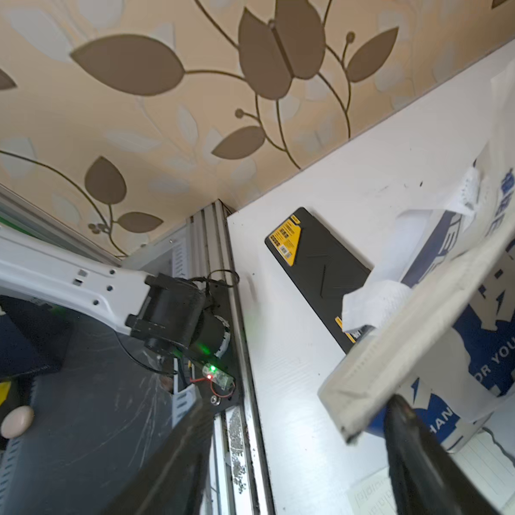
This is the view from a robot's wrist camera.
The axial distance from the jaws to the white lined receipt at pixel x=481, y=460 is 9.7 cm.
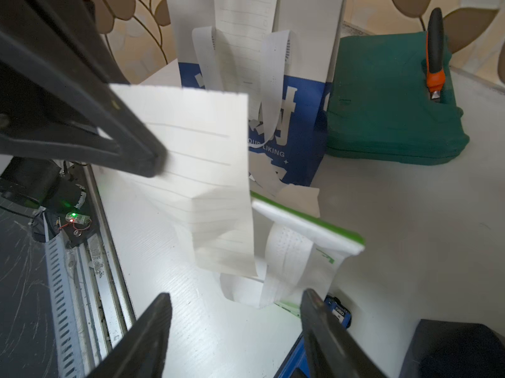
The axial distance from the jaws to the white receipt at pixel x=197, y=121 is 1.3 cm.
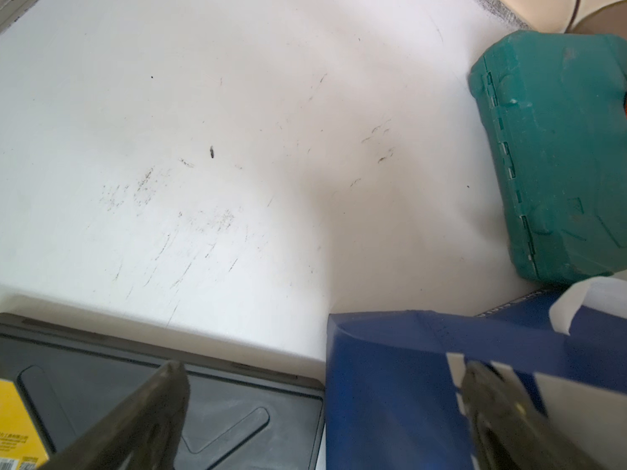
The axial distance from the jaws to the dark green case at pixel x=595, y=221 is 17.6 cm.
